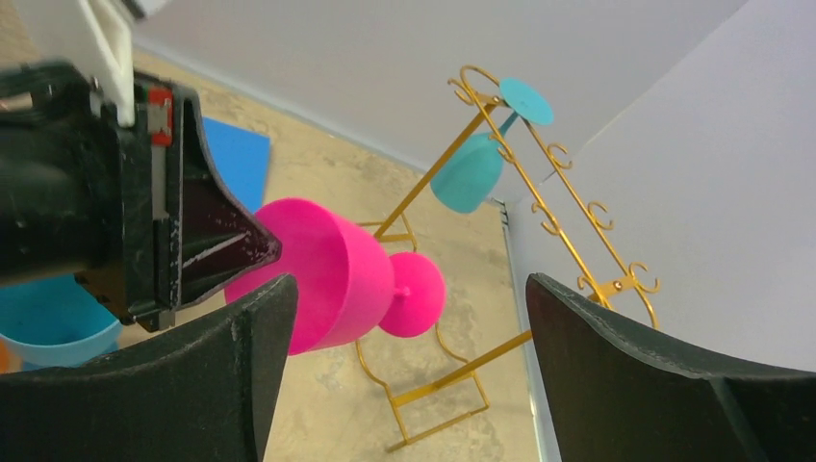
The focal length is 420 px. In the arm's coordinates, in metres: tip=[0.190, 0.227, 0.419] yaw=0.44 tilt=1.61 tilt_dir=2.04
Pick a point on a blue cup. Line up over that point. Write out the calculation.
Blue cup: at (61, 329)
Where the gripper would land: below the image
Offset right in the image ≈ -0.165 m
Offset up in the image ≈ 0.084 m
Image right, in the arm's axes = (cos(yaw), sin(yaw)) = (cos(0.44), sin(0.44)) = (0.905, 0.426)
Image up, in the arm's axes = (-sin(yaw), cos(yaw)) = (-0.426, 0.905)
Move = offset right · image right + offset up · image up = -0.165 · (0.905, 0.426) + 0.084 · (-0.426, 0.905) = (-0.185, 0.006) m
Target = tip + move = (0.190, 0.227) + (-0.185, 0.006) = (0.005, 0.233) m
Distance to move = √((-0.185)² + 0.006²) = 0.185 m
Lined up before moving (within 0.02 m)? 0.185 ≥ 0.02, so no
